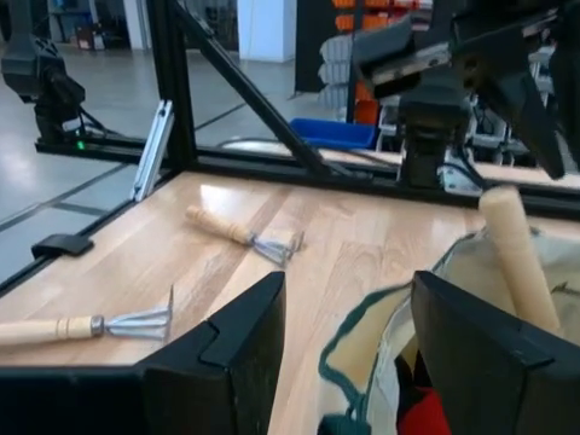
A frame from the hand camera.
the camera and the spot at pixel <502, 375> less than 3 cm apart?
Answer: No
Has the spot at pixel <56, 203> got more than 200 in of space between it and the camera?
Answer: No
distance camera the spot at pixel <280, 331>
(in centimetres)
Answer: Estimated at 9.7 cm.
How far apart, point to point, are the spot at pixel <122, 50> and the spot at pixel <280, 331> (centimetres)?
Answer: Estimated: 629.1 cm.
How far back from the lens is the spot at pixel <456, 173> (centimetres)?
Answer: Roughly 52.7 cm from the viewpoint.
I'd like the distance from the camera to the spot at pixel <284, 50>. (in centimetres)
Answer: The spot at pixel <284, 50> sits about 467.8 cm away.
